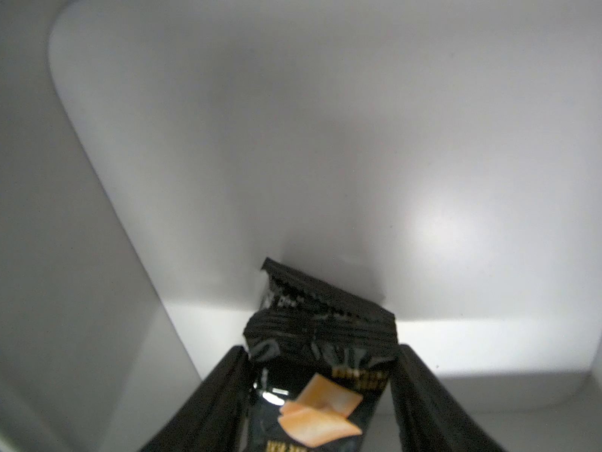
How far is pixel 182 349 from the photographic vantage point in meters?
0.128

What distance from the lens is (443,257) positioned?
0.091m

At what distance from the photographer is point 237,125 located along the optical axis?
81mm

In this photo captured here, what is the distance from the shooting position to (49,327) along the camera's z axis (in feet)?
0.253

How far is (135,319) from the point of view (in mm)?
104

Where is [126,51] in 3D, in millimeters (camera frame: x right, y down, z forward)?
(-52, -49, 77)

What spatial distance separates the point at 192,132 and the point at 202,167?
0.011m

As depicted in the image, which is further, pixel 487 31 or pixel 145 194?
pixel 145 194

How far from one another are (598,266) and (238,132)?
13.3 centimetres

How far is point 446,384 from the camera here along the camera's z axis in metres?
0.118

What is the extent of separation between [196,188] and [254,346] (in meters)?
0.055

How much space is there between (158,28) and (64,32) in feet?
0.099

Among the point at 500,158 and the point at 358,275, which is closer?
the point at 500,158

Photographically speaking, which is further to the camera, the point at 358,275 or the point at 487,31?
the point at 358,275

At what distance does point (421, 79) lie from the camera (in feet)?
0.227

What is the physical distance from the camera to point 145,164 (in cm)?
9.1

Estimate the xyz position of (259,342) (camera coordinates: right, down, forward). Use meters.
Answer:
(-0.013, 0.035, 0.083)

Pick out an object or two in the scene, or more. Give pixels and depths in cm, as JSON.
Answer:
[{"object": "black cookie packet", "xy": [322, 324], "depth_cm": 8.4}]
